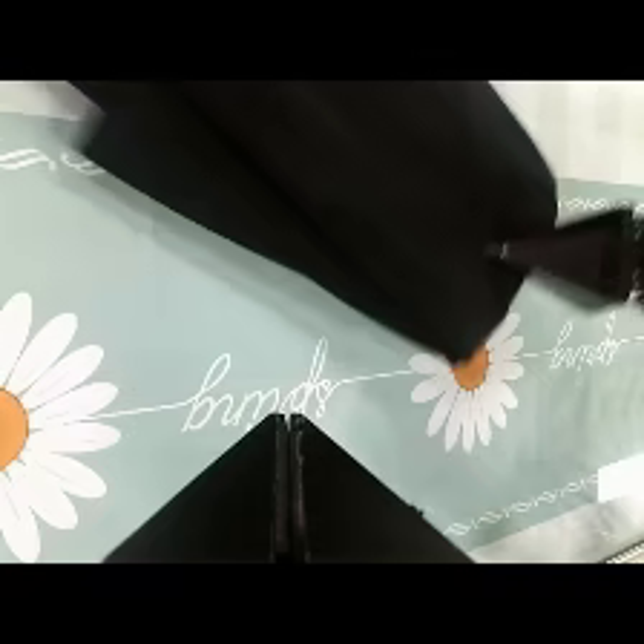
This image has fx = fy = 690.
The spot at (x=150, y=208) is at a depth of 12.9 inches.
Seen from the camera, the spot at (x=628, y=363) lies at a depth of 23.1 inches.
The camera depth at the spot at (x=50, y=323) is 11.8 inches.
